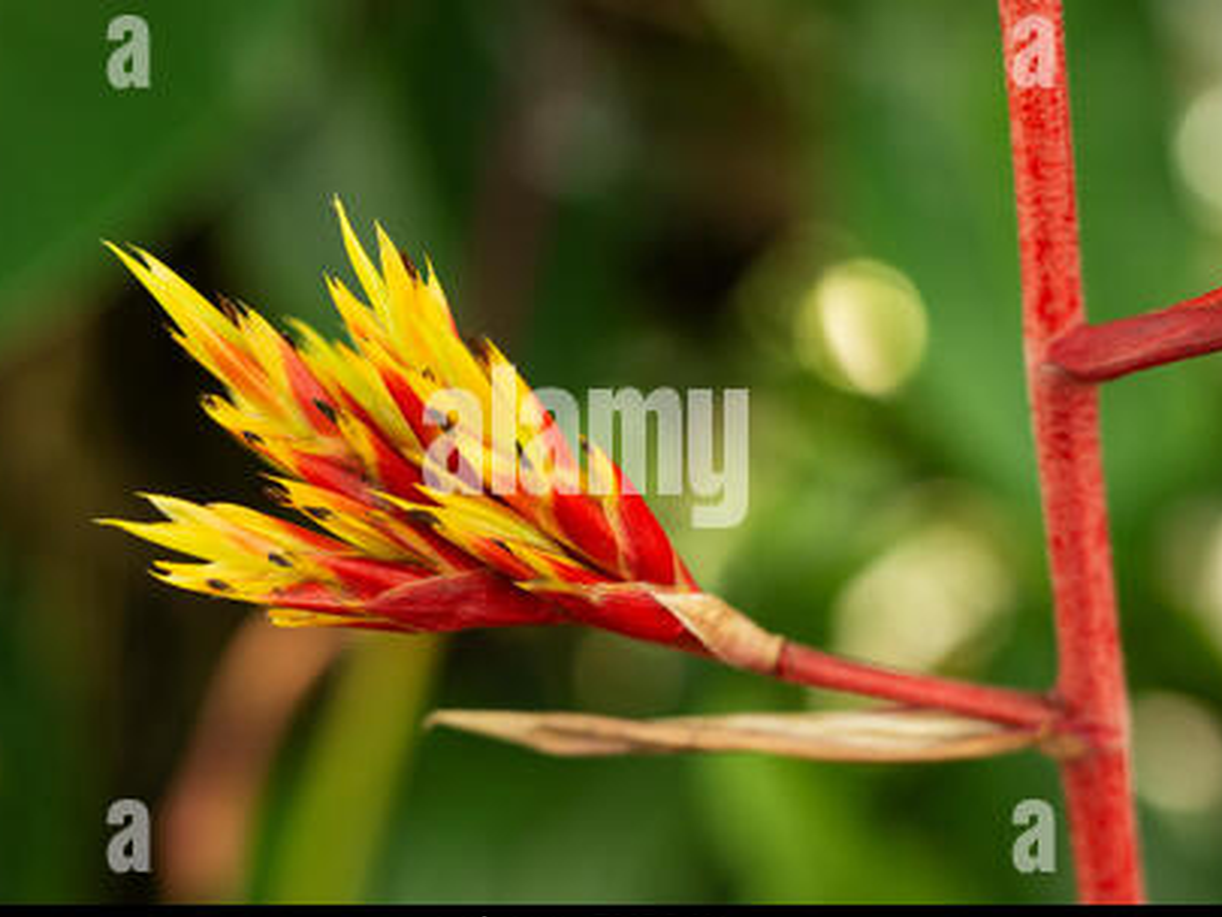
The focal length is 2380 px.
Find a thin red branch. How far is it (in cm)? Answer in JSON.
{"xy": [840, 671], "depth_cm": 36.3}
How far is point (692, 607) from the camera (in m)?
0.35
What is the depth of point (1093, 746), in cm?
36.6
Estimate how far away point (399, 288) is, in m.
0.34
